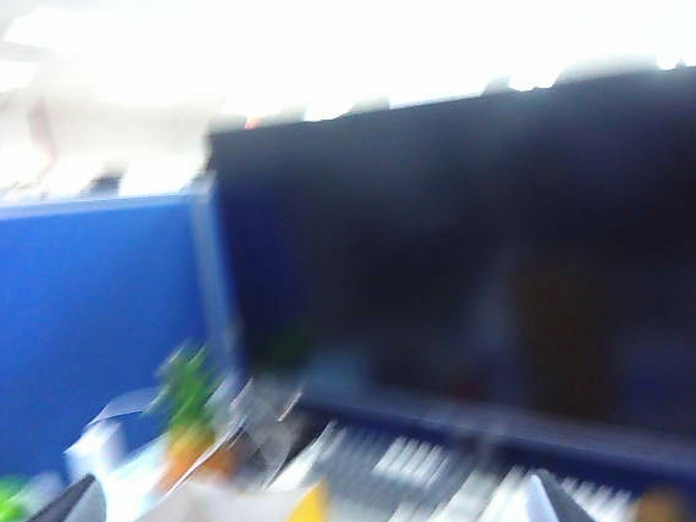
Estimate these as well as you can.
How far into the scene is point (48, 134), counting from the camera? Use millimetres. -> That's 3348mm.
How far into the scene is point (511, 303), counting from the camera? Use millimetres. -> That's 549mm.
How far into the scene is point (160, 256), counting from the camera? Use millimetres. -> That's 928mm.
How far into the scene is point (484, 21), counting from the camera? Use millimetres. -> That's 2806mm.
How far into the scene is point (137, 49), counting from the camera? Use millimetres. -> That's 3288mm.
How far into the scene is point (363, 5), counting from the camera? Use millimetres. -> That's 3040mm.
